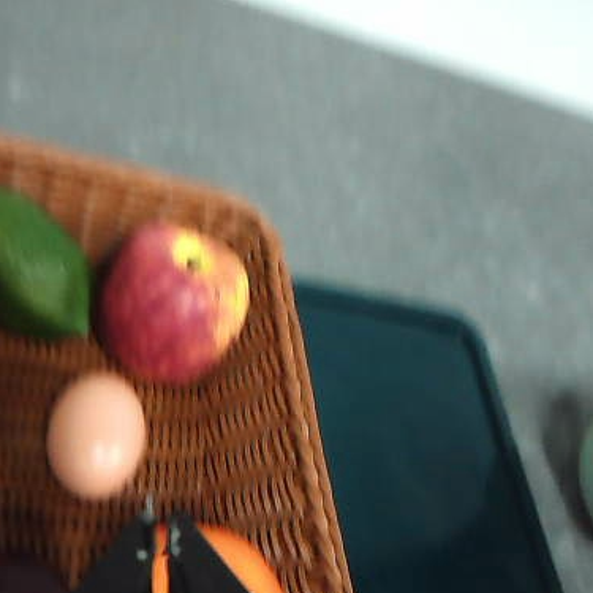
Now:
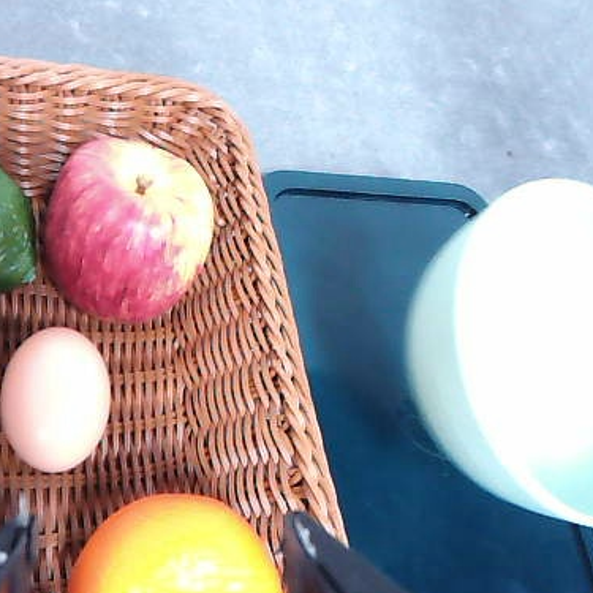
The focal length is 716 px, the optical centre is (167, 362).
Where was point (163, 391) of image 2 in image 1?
[186, 448]
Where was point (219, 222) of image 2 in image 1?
[250, 307]
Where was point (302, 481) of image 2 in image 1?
[313, 531]
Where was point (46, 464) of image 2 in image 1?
[83, 489]
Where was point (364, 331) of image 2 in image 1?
[367, 425]
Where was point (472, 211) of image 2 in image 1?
[464, 336]
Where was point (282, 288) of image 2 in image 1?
[302, 365]
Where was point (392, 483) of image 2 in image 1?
[390, 565]
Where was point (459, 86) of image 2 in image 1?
[454, 235]
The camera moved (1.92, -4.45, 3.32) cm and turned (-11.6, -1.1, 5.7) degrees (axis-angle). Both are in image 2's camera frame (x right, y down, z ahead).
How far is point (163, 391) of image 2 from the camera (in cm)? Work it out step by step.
In image 1: (186, 448)
Lens distortion: small
Without the rotation = (186, 448) rotated by (11.6, 1.1, -5.7) degrees = (201, 300)
Shift in y = 300 − 391 = -91 px
Pixels from centre = 300 − 362 = -62 px
Depth = (focal length × move down − pixels from centre × move ahead) / shift = (716 × (-4.45) − (-62) × 3.32) / (-91) = (-3186.2 − (-205.84)) / (-91) = -2980.36 / (-91) = 32.8 cm
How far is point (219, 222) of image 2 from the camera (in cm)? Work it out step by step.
In image 1: (250, 307)
Lens distortion: small
Without the rotation = (250, 307) rotated by (11.6, 1.1, -5.7) degrees = (254, 148)
Shift in y = 148 − 222 = -74 px
Pixels from centre = 148 − 362 = -214 px
Depth = (focal length × move down − pixels from centre × move ahead) / shift = (716 × (-4.45) − (-214) × 3.32) / (-74) = (-3186.2 − (-710.48)) / (-74) = -2475.72 / (-74) = 33.5 cm
